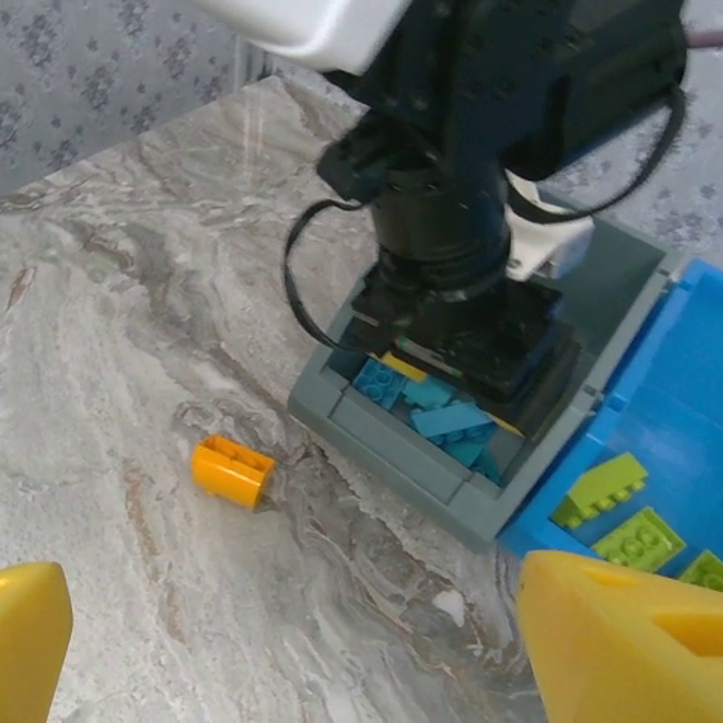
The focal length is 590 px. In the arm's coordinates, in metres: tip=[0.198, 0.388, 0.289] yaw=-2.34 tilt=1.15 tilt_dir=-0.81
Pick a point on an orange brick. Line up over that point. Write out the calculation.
Orange brick: at (232, 470)
Spot straight below the gripper: below the image
Error right in the image ≈ -0.017 m
Error up in the image ≈ 0.154 m
Image right, in the arm's axes = (cos(yaw), sin(yaw)) = (cos(-2.34), sin(-2.34)) = (-0.696, -0.718)
Image up, in the arm's axes = (-sin(yaw), cos(yaw)) = (0.718, -0.696)
Move = error right × image right + error up × image up = -0.017 × (-0.696, -0.718) + 0.154 × (0.718, -0.696) = (0.122, -0.095) m
New position = tip + move = (0.198, 0.388) + (0.122, -0.095) = (0.320, 0.293) m
Length of the move = √(0.122² + (-0.095)²) = 0.155 m
Already lined up (within 0.02 m)? 0.155 ≥ 0.02, so no
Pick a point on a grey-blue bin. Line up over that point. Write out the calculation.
Grey-blue bin: at (405, 445)
Spot straight below the gripper: below the image
Error right in the image ≈ 0.088 m
Error up in the image ≈ 0.162 m
Image right, in the arm's axes = (cos(yaw), sin(yaw)) = (cos(-2.34), sin(-2.34)) = (-0.696, -0.718)
Image up, in the arm's axes = (-sin(yaw), cos(yaw)) = (0.718, -0.696)
Move = error right × image right + error up × image up = 0.088 × (-0.696, -0.718) + 0.162 × (0.718, -0.696) = (0.055, -0.176) m
New position = tip + move = (0.198, 0.388) + (0.055, -0.176) = (0.253, 0.212) m
Length of the move = √(0.055² + (-0.176)²) = 0.184 m
Already lined up (within 0.02 m)? 0.184 ≥ 0.02, so no
